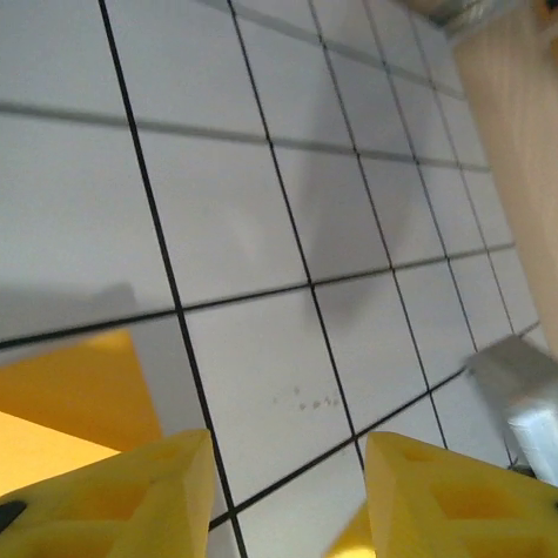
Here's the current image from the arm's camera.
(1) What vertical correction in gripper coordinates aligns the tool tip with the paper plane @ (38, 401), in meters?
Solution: Go 0.046m down.
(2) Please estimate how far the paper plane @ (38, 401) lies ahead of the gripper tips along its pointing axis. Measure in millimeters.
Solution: About 69mm along the axis.
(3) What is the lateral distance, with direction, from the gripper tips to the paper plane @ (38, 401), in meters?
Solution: 0.095m left.
